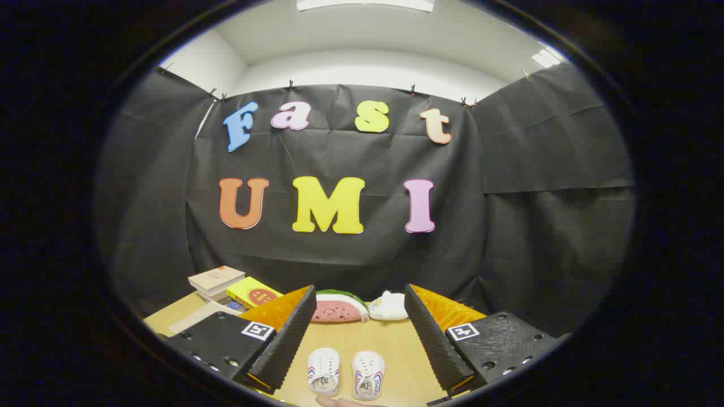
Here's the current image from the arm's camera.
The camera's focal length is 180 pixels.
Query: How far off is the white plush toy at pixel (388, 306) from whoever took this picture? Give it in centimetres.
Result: 56.2
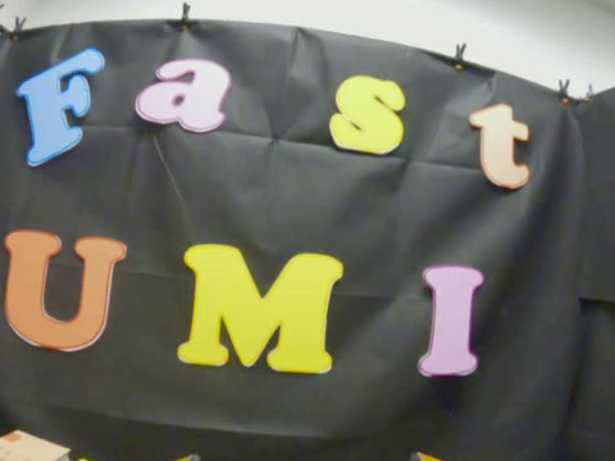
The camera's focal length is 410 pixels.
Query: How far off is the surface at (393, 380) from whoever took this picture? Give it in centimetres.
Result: 88.0
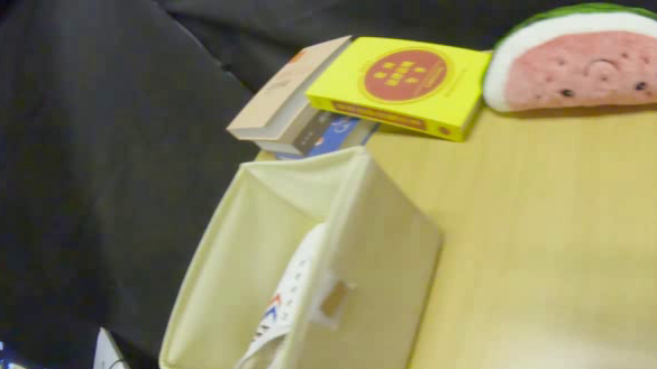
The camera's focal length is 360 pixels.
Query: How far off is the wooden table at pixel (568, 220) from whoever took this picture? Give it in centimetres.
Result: 30.0
